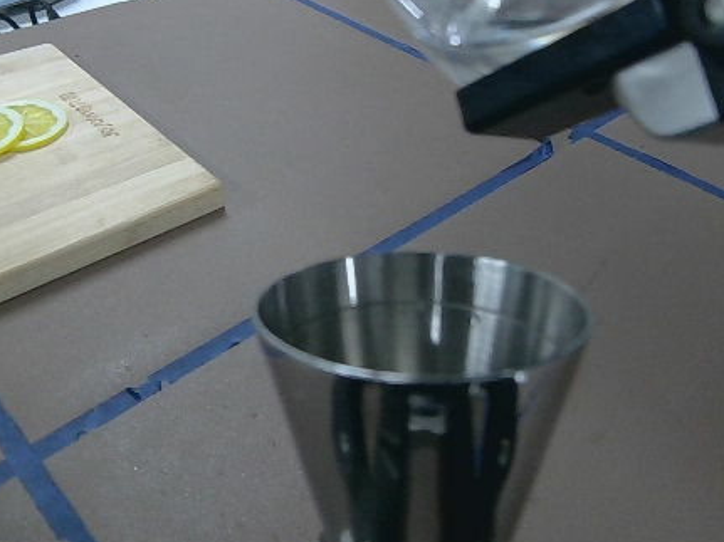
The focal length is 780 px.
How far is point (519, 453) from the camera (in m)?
0.10
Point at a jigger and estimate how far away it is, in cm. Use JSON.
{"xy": [388, 395], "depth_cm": 9.1}
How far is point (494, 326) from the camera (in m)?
0.13
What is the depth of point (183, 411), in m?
0.33
